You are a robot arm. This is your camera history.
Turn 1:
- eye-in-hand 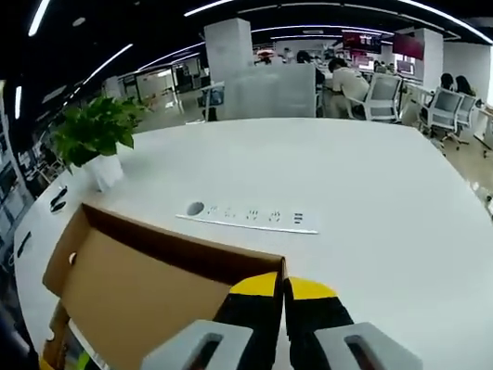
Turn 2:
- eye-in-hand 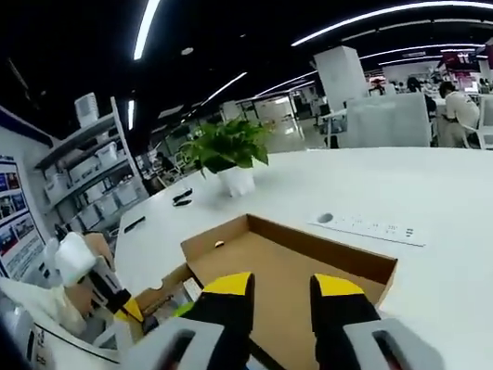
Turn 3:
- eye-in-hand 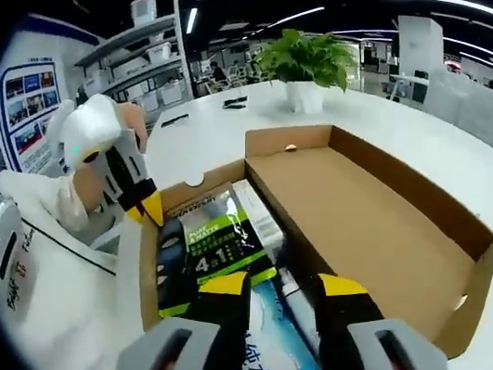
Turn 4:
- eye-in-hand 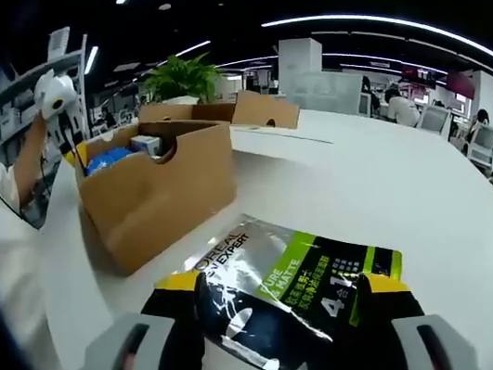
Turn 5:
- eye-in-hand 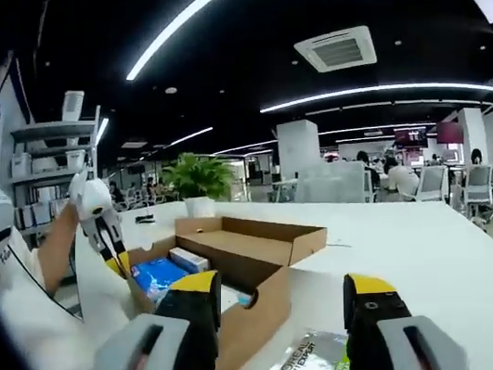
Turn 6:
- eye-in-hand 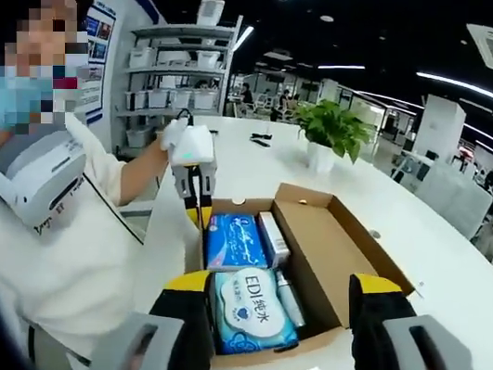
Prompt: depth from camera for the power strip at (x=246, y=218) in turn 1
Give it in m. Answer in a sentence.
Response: The picture puts the power strip at (x=246, y=218) in turn 1 at a depth of 0.361 m.

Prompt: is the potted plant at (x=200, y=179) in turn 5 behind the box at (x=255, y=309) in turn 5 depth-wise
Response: Yes

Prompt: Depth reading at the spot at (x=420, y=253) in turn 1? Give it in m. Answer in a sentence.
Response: The spot at (x=420, y=253) in turn 1 lies at roughly 0.207 m from the camera.

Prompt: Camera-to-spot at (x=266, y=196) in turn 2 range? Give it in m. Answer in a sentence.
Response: Looking through the camera, the spot at (x=266, y=196) in turn 2 is about 0.716 m away.

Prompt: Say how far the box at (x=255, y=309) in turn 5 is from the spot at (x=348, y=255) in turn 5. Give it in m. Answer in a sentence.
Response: The straight-line distance between the box at (x=255, y=309) in turn 5 and the spot at (x=348, y=255) in turn 5 is 0.322 m.

